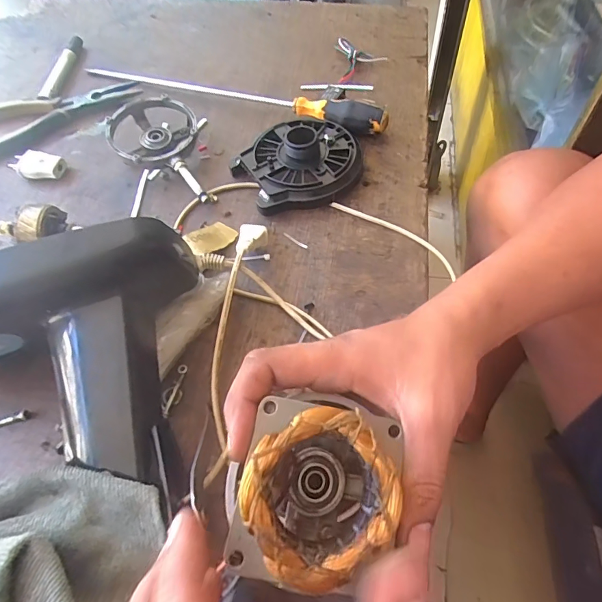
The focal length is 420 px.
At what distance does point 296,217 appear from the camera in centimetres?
40.7

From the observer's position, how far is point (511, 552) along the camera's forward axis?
69.1 cm

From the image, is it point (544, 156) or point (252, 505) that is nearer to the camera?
point (252, 505)

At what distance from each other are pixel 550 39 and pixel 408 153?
0.429 m

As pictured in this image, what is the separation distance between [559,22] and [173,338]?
2.435ft

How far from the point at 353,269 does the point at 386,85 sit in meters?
0.274

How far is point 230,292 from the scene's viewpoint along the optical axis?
33.5cm

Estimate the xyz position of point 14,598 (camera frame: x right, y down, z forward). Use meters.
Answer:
(-0.140, 0.144, 0.238)

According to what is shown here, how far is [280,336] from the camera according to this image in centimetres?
35.4

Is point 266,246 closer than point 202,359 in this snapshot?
No

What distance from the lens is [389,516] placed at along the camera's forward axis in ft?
0.650

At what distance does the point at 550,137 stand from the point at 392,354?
1.702ft

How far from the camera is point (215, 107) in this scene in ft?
1.639

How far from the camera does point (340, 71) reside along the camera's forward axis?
51.0 cm

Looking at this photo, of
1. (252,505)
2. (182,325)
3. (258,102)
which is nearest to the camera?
(252,505)

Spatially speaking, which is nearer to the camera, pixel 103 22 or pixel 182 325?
pixel 182 325

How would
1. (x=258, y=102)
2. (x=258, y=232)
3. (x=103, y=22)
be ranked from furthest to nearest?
(x=103, y=22) > (x=258, y=102) > (x=258, y=232)

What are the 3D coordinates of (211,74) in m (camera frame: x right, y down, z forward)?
(-0.118, -0.302, 0.542)

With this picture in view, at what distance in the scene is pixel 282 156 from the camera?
0.414 metres

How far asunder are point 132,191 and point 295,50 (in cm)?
31.7

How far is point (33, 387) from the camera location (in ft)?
1.142

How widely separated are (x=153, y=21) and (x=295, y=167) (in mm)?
411

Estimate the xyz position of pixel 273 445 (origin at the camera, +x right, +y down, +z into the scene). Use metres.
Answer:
(-0.011, 0.064, 0.204)
